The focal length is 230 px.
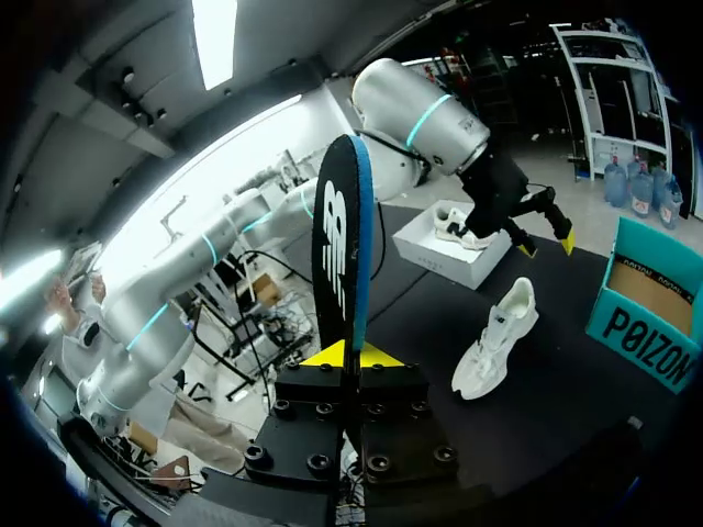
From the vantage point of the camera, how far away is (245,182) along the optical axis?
1.365 meters

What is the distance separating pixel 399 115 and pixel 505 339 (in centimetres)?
42.6

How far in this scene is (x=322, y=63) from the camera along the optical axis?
151.09 inches

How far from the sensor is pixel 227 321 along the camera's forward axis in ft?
6.081

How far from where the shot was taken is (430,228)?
928 millimetres

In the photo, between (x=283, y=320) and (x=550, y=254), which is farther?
(x=283, y=320)

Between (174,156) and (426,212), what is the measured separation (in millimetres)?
4924

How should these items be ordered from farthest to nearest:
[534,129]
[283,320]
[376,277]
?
[534,129], [283,320], [376,277]

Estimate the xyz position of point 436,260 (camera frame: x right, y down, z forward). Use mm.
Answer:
(260, 5, 702)

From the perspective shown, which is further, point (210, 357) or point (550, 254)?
point (210, 357)

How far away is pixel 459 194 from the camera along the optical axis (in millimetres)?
2694

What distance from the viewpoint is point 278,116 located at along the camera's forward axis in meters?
3.967

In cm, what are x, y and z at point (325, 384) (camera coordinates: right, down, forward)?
(-1.0, 4.5, 7.4)

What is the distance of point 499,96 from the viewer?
2.907 meters

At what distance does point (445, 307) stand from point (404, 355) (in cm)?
18.0

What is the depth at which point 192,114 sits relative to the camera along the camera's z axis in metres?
3.001

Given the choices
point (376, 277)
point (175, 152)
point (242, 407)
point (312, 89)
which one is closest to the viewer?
point (376, 277)

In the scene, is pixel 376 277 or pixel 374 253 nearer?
pixel 376 277

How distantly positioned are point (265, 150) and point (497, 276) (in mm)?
4665

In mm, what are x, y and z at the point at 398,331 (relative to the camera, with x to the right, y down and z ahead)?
(129, 210, 648)

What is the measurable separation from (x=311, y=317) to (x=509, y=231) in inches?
81.24

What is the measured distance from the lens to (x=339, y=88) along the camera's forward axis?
4.211m

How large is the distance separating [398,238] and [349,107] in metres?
4.909
